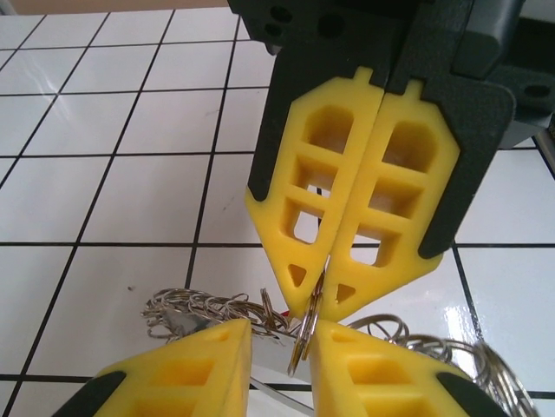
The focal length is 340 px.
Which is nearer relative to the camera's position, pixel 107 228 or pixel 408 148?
pixel 408 148

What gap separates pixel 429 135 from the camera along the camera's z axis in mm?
78

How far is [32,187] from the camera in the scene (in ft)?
1.05

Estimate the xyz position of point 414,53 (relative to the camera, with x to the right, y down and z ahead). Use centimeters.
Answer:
(3.0, -3.4, 7.3)

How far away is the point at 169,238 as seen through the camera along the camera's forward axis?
0.917 feet

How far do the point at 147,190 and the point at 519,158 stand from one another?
33.5 centimetres

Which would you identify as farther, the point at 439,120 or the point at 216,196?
the point at 216,196

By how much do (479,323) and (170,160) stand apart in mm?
286

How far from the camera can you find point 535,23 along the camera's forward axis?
84 millimetres

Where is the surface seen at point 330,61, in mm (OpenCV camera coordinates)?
(13, -34, 78)

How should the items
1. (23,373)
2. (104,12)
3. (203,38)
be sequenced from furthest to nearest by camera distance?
(104,12) > (203,38) > (23,373)

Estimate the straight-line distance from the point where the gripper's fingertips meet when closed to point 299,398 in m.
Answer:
0.14

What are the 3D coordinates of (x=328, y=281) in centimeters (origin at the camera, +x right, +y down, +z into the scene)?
(1.4, 1.9, 9.1)

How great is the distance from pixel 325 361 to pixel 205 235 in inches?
8.69

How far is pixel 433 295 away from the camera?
0.24m

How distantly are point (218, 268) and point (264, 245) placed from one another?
17.7 cm

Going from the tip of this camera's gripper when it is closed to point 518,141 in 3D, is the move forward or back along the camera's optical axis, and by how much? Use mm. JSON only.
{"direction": "forward", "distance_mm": 22}

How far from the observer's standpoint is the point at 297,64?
0.08 m

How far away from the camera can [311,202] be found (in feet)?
0.28

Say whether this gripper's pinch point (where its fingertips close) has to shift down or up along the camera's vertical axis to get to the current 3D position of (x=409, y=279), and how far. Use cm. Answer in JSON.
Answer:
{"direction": "up", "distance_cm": 1.7}

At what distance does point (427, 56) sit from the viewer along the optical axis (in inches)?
2.88

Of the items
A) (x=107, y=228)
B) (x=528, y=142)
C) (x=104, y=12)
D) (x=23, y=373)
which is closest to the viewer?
(x=23, y=373)

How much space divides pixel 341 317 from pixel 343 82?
2.34 inches

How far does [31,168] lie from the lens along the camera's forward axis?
0.33 metres

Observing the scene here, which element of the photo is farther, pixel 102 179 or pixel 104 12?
pixel 104 12

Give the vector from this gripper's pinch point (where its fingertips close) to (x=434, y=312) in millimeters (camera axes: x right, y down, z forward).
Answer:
(107, 35, 139)

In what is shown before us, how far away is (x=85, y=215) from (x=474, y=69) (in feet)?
1.01
